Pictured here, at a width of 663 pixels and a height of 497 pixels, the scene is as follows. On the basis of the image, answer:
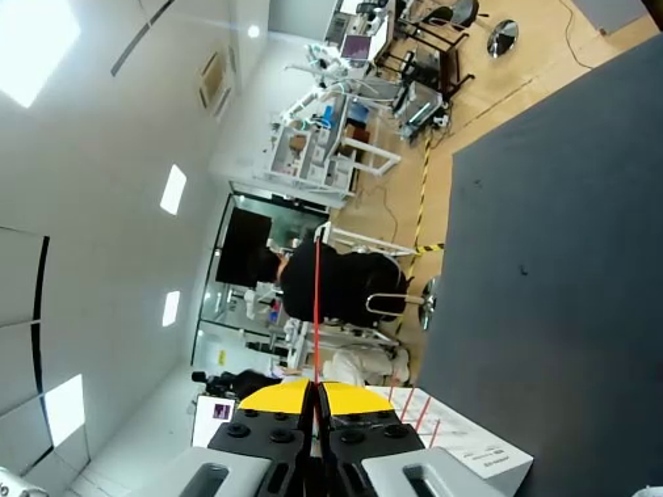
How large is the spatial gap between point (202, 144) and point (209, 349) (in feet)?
13.996

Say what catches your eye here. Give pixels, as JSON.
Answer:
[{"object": "thin tape", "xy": [317, 295]}]

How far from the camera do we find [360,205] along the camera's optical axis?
159.58 inches

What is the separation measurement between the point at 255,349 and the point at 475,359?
17.974 ft

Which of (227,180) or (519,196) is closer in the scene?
(519,196)

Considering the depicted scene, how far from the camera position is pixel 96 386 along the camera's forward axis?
1857mm

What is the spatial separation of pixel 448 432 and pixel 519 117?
0.471m

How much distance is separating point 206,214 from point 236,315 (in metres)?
2.262

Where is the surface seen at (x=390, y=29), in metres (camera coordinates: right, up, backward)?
(0.441, 1.558, -1.476)

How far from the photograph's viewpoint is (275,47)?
4.485 m

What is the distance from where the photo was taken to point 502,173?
37.4 cm

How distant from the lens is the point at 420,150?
2.439m

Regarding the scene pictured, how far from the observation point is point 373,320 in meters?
1.461

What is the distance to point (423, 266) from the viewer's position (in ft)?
6.514

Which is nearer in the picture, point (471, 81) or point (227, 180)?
point (471, 81)

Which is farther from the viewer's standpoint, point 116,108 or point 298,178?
point 298,178

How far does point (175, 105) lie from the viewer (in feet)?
8.100

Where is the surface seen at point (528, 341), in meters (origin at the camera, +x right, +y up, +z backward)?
(0.241, -0.109, -0.260)
